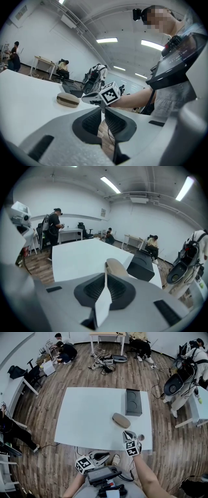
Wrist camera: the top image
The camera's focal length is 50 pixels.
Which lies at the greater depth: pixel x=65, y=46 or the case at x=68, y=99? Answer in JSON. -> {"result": "pixel x=65, y=46"}
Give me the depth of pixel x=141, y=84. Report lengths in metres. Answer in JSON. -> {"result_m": 4.361}
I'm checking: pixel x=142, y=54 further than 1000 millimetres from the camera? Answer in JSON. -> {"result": true}
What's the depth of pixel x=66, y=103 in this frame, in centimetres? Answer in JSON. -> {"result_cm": 27.0}
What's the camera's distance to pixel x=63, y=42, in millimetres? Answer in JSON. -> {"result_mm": 1899}
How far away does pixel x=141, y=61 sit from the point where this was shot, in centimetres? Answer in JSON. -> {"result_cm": 312.5}
